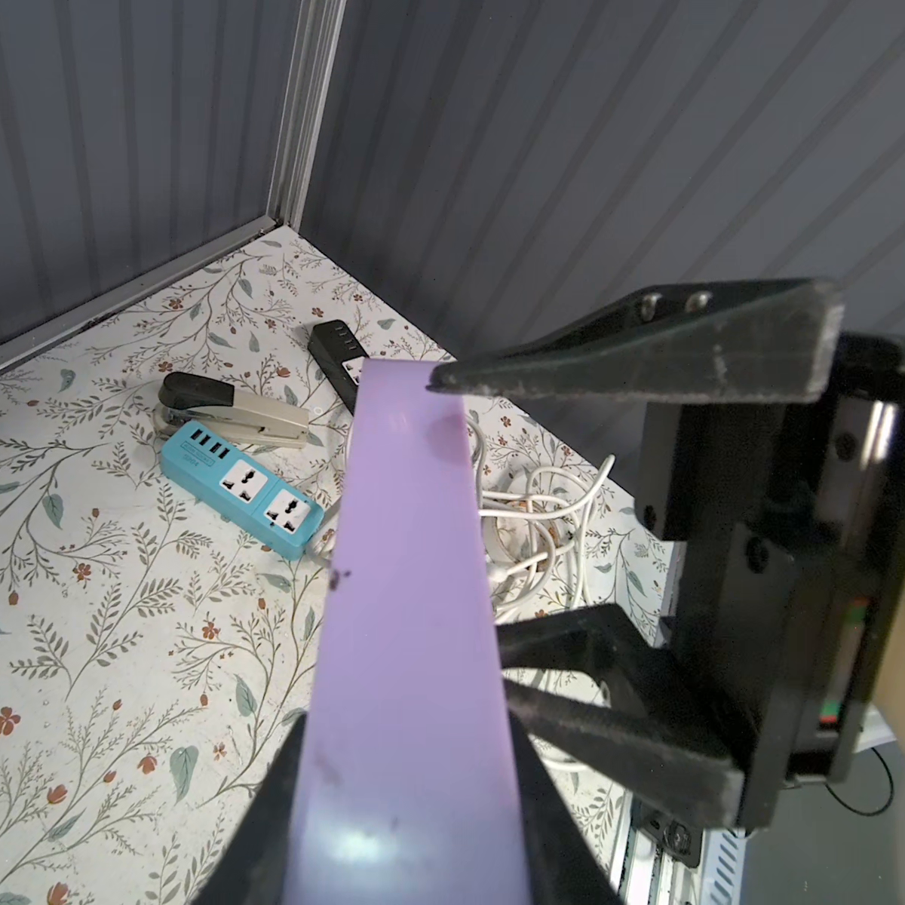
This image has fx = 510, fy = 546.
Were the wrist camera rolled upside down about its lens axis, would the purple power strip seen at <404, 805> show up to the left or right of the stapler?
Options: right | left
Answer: left
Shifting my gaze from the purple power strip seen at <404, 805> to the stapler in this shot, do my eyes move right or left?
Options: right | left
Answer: left
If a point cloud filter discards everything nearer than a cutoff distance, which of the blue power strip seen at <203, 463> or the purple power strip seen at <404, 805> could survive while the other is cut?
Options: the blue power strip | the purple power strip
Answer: the blue power strip
